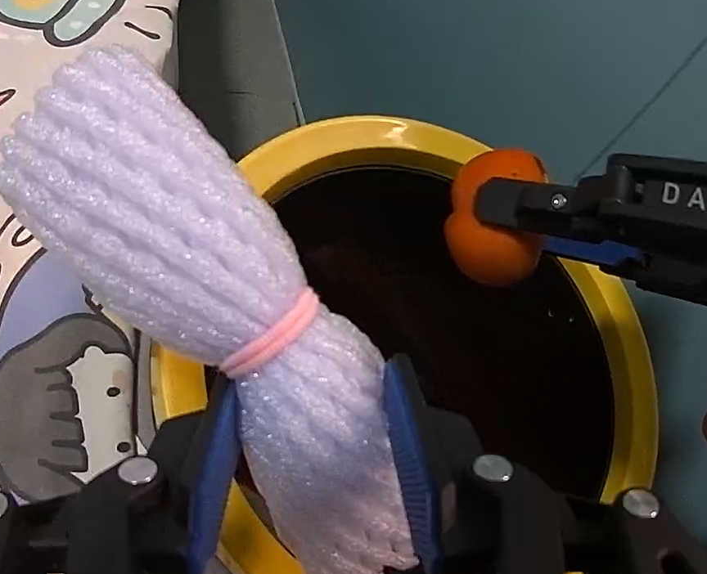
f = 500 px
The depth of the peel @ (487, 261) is 19.7 centimetres.
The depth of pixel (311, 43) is 97.3 centimetres.
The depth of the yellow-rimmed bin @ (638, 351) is 27.0 centimetres.
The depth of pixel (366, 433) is 10.8 centimetres.
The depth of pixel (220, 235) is 9.5 centimetres.
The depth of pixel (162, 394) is 16.0 centimetres.
